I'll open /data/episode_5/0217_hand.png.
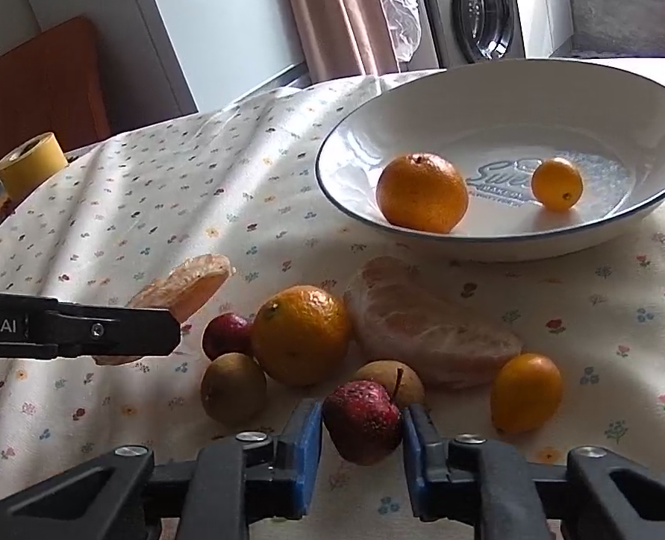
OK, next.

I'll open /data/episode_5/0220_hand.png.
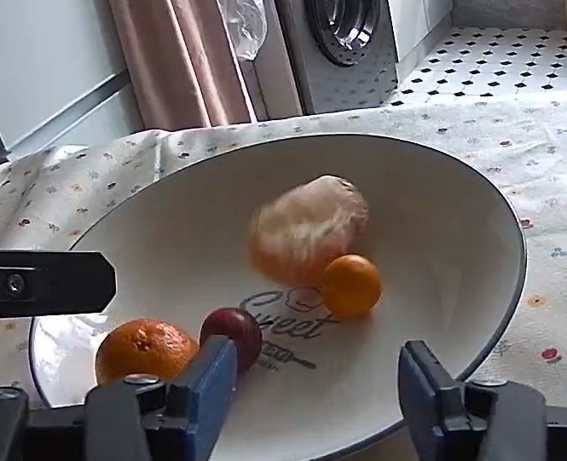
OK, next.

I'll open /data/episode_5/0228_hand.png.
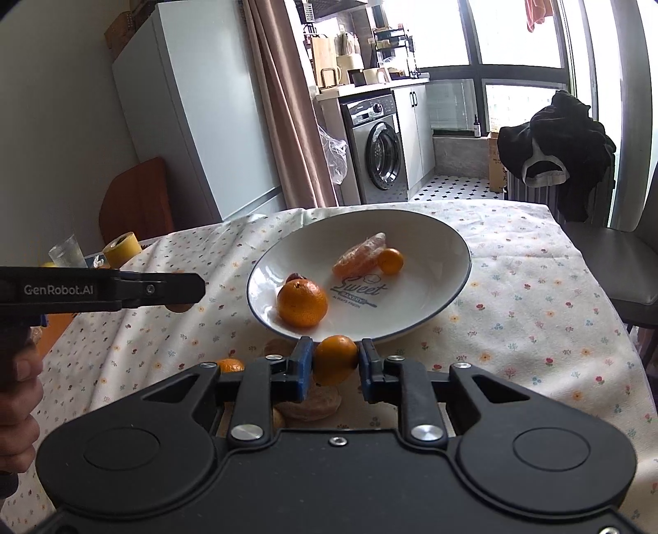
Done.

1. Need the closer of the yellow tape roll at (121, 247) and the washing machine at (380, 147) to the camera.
the yellow tape roll
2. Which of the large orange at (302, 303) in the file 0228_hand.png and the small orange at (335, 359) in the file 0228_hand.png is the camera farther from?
the large orange
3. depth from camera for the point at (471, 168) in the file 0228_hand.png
approximately 93.3 inches
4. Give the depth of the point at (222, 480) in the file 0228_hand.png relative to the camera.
approximately 1.7 inches
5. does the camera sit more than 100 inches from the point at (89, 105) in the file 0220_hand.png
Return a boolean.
false
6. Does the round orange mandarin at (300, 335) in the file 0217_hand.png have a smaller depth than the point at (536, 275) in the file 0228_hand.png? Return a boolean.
true
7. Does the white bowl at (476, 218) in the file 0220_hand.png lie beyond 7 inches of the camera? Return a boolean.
true
